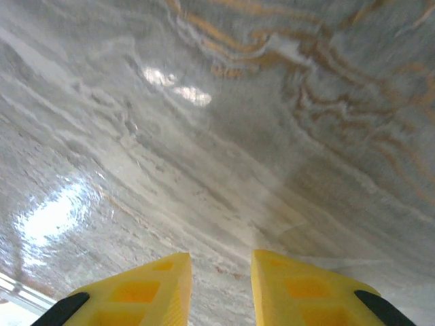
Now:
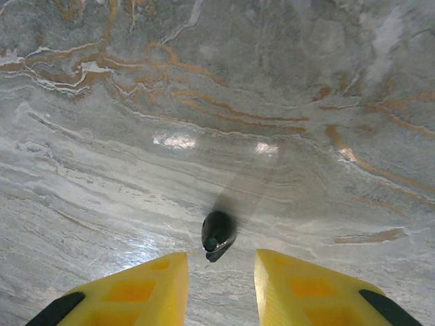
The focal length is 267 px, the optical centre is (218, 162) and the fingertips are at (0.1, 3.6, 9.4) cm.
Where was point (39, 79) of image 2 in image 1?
[181, 20]
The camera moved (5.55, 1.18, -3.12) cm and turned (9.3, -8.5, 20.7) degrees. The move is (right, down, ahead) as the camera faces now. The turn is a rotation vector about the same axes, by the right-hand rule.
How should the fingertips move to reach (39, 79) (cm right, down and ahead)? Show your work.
Same point in image 1: (181, 20)
Lens distortion: small
With the camera's turn undone = (181, 20) rotated by (-9.3, 8.5, -20.7) degrees = (185, 86)
Parallax in x = 185 - 39 = 146 px
Pixels from centre = 185 - 218 = -33 px
Depth = (focal length * move right - pixels from centre * move ahead) / parallax = (267 * 5.55 - (-33) * (-3.12)) / 146 = (1481.85 - 102.96) / 146 = 1378.89 / 146 = 9.4 cm
Right of the camera = (x - centre x) * depth / focal length = (39 - 218) * 9.4 / 267 = -6.3 cm
Down from the camera = (y - centre y) * depth / focal length = (79 - 162) * 9.4 / 267 = -2.9 cm
Offset = (right, down, depth) - fingertips = (-6.3, -2.9, 9.4) - (0.1, 3.6, 9.4) = (-6.4, -6.5, 0.0) cm
If I closed now, would that point be between the fingertips? no
